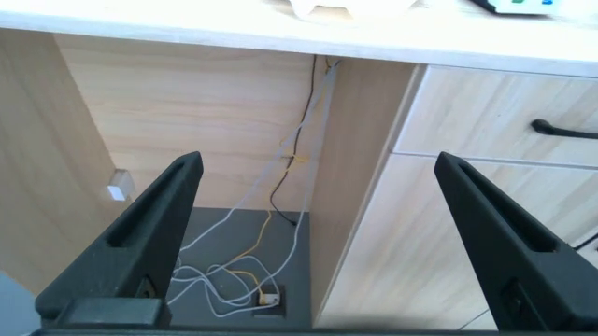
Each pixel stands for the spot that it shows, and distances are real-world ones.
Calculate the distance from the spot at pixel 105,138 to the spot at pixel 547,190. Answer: 123cm
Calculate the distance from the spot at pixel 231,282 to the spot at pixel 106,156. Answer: 63cm
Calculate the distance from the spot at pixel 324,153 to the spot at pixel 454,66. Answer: 68cm
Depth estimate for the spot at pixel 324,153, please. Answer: 101cm
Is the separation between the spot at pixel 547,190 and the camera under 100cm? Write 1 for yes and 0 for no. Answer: 1
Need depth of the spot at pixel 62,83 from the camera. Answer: 90cm
